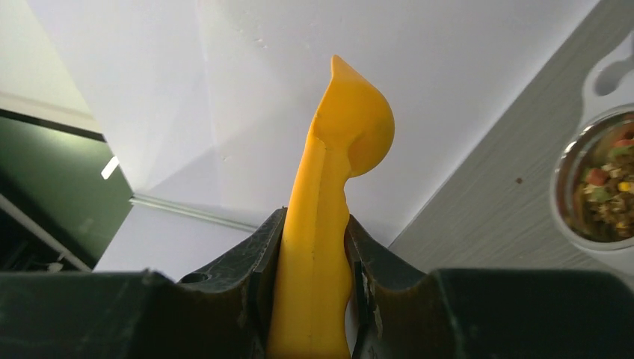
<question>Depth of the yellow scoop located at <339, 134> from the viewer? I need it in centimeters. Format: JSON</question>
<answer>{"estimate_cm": 15.6}</answer>
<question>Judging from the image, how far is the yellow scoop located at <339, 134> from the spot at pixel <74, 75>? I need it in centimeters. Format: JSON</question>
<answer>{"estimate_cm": 90.2}</answer>
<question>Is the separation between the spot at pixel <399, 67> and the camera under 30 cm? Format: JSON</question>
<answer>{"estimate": false}</answer>
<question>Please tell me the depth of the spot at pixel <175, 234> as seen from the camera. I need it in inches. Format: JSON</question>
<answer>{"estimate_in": 44.5}</answer>
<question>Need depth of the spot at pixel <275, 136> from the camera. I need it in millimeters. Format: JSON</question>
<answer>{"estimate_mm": 798}</answer>
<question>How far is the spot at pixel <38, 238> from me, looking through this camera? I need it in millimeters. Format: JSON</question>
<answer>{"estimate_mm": 2048}</answer>
